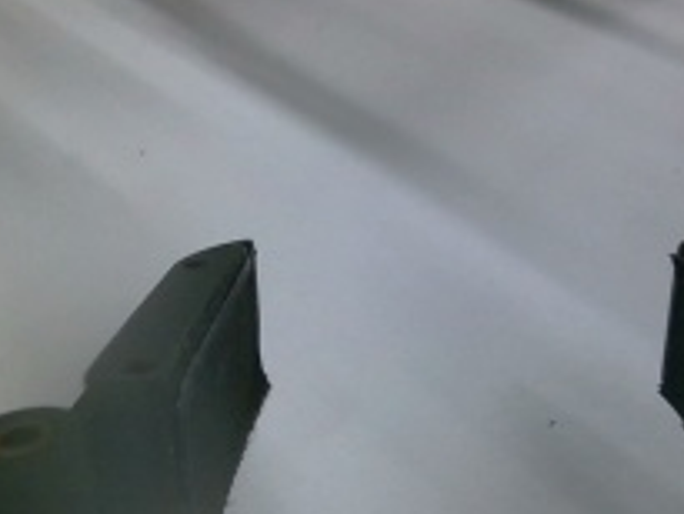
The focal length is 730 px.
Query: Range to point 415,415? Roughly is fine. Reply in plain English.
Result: Maybe 151 millimeters.
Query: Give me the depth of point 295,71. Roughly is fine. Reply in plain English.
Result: About 208 millimeters.
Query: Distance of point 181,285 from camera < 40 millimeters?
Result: No
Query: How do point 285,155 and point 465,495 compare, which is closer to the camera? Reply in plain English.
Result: Point 465,495.
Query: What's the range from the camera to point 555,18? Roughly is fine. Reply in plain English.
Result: I'd estimate 195 millimeters.
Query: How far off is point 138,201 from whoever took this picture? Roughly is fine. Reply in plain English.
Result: Roughly 198 millimeters from the viewpoint.
